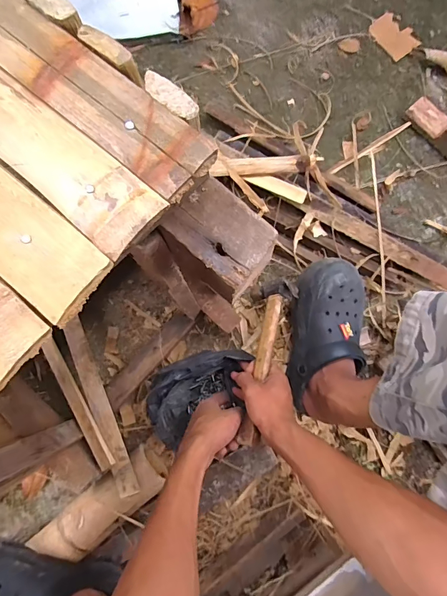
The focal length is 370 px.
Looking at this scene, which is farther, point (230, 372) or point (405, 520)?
point (230, 372)

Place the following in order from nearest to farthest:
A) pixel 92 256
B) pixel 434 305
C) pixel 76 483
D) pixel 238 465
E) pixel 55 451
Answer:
pixel 92 256, pixel 434 305, pixel 55 451, pixel 76 483, pixel 238 465

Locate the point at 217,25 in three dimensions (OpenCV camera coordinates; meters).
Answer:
(-0.012, -0.550, 0.755)

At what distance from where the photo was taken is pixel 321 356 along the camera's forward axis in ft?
1.905

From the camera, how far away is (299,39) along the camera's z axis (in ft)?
2.500

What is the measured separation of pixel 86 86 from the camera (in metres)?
0.178

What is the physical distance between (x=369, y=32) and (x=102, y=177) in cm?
84.8

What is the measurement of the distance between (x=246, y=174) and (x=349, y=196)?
0.200 metres

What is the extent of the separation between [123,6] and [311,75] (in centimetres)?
39.4

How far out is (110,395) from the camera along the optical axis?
0.620 m

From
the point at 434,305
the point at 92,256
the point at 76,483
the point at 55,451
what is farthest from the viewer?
the point at 76,483

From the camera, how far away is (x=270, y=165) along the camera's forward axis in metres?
0.635

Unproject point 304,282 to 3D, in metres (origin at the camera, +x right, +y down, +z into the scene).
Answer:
(0.128, -0.024, 0.594)

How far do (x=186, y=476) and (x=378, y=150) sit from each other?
26.55 inches

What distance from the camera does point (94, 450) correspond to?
56.5 cm

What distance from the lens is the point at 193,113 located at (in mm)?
176

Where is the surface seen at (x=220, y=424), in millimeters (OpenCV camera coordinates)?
(-4, 164, 487)

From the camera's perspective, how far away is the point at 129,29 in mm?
730

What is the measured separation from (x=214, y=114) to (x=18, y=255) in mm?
635

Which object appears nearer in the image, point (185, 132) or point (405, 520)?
point (185, 132)

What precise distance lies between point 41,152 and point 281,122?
0.658 m

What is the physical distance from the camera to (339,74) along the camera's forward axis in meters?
0.755

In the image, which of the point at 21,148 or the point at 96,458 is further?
the point at 96,458
